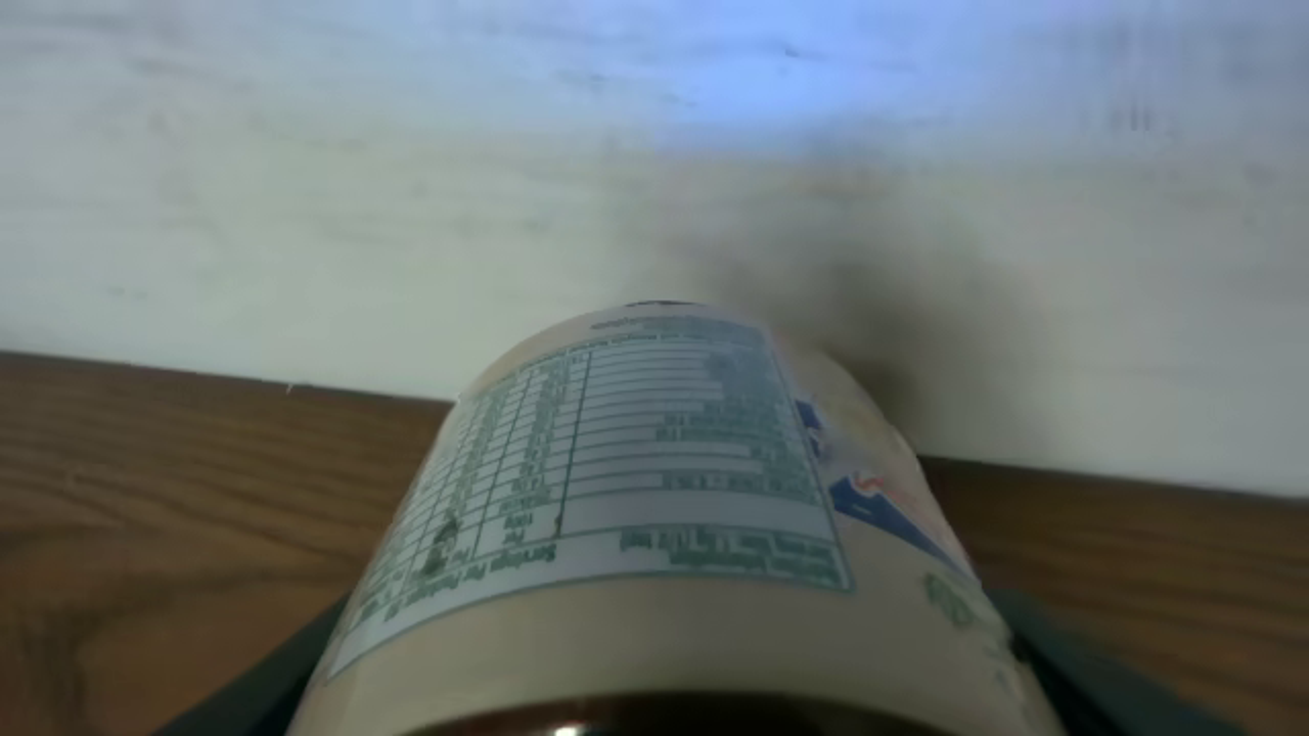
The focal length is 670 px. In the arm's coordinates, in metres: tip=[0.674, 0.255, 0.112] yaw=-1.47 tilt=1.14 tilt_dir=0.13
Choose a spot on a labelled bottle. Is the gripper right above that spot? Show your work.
Labelled bottle: pixel (655, 491)
Where the gripper would land: (647, 608)
Error right in the picture ≈ 0.004 m
Error up in the picture ≈ -0.002 m
Picture right, in the arm's axes = (cos(yaw), sin(yaw)) = (cos(-1.47), sin(-1.47)) = (0.101, -0.995)
Picture up, in the arm's axes = (-sin(yaw), cos(yaw)) = (0.995, 0.101)
Move = error right * picture right + error up * picture up = 0.004 * (0.101, -0.995) + (-0.002) * (0.995, 0.101) = (-0.002, -0.004) m
Target = tip + move = (0.674, 0.255) + (-0.002, -0.004) = (0.672, 0.251) m
Distance to move = sqrt((-0.002)^2 + (-0.004)^2) = 0.004 m
Lined up (within 0.02 m)? 0.004 < 0.02, so yes
